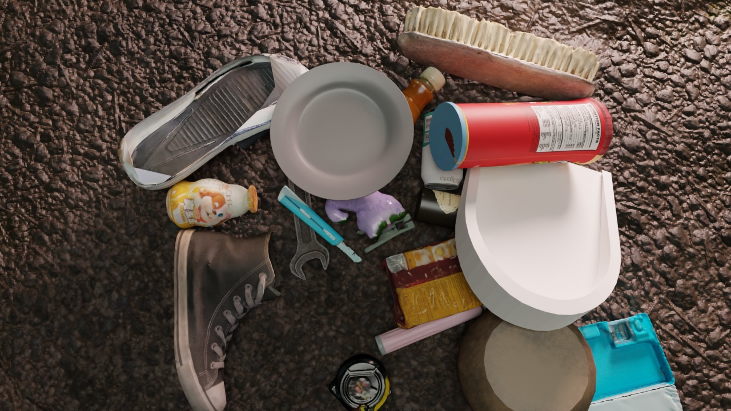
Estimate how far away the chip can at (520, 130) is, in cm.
65.2
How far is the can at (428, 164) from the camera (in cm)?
69.4
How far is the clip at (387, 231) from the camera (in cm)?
69.6
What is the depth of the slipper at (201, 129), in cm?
68.5
